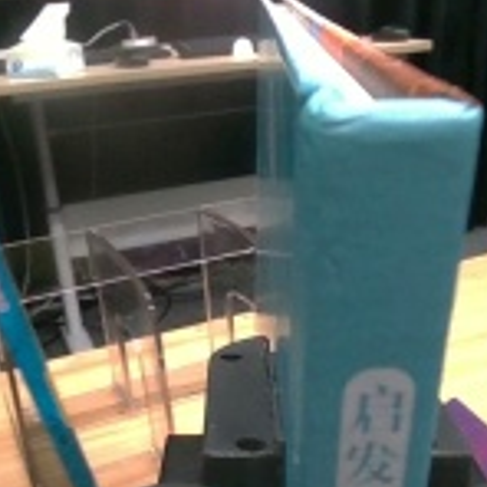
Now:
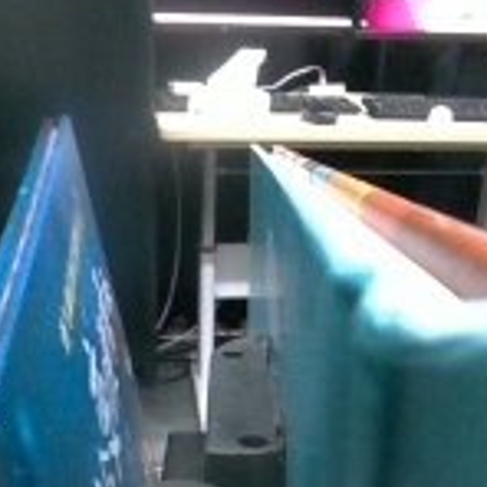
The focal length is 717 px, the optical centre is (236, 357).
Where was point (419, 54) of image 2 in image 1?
[219, 3]
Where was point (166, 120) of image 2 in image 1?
out of view
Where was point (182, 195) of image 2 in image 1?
[19, 158]
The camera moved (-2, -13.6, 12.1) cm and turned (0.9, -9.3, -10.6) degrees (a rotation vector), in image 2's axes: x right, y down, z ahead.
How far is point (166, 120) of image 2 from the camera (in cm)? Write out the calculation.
Match in image 1: out of view, so can't triangulate
Depth by eye ~ 136.0 cm
